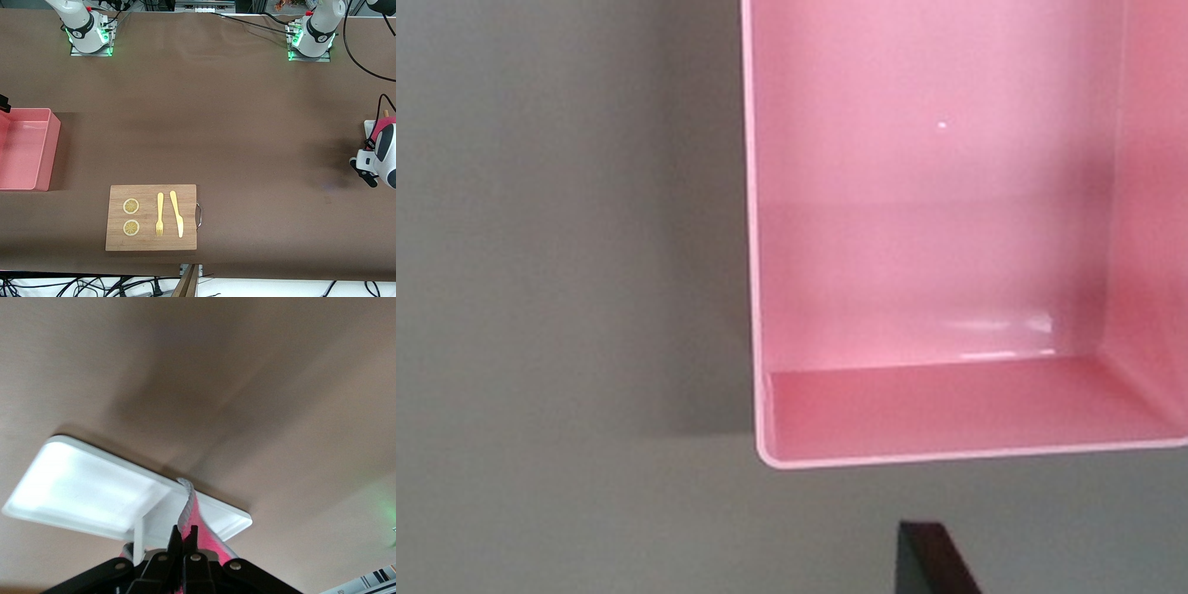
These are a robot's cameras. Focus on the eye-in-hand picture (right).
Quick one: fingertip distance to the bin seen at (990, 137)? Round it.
43 cm
